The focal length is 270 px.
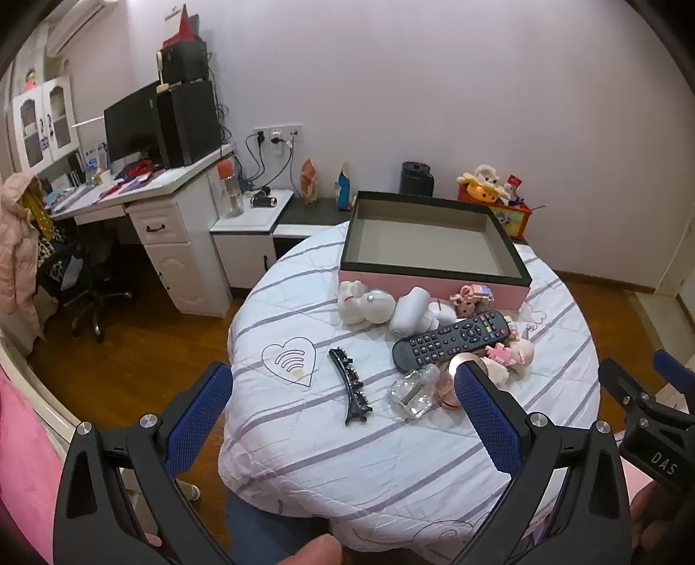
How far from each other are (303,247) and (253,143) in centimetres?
100.9

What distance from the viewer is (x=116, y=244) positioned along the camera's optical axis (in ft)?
3.985

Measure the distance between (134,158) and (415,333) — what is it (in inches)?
69.52

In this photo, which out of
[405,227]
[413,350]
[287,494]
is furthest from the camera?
[405,227]

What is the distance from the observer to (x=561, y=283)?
39.1 cm

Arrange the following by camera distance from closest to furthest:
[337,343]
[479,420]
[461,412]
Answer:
[479,420]
[461,412]
[337,343]

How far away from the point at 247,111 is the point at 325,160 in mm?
477

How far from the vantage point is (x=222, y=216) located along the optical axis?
3.754 ft

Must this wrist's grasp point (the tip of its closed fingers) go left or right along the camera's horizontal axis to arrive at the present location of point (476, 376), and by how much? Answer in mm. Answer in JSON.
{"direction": "right", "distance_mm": 54}

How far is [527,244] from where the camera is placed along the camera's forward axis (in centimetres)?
104.7

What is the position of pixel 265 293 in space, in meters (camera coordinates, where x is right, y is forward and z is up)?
(-0.112, 0.386, -0.011)

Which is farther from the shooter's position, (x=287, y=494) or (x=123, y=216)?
(x=123, y=216)

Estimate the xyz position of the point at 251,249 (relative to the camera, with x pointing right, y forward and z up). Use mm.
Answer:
(-395, 1134, 160)

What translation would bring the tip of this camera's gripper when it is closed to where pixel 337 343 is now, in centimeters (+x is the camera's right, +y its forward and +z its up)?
(-0.4, 19.0, -3.6)

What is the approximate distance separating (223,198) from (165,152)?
36.1cm

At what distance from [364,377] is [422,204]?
1.222ft

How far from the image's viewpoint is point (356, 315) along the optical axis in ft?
1.078

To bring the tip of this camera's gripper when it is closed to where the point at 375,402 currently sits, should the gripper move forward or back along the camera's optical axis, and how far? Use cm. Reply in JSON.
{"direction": "forward", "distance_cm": 13.3}

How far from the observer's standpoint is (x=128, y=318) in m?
1.259

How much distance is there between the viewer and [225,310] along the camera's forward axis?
1.301m

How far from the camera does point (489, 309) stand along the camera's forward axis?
330mm

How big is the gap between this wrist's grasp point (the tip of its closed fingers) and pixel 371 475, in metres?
0.164

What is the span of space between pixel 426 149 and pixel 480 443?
4.027 feet

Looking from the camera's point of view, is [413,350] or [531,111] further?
[531,111]

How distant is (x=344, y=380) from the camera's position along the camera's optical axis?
0.278 meters

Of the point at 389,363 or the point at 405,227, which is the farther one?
the point at 405,227

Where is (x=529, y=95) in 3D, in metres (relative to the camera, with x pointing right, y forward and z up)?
(0.895, 0.782, 0.904)
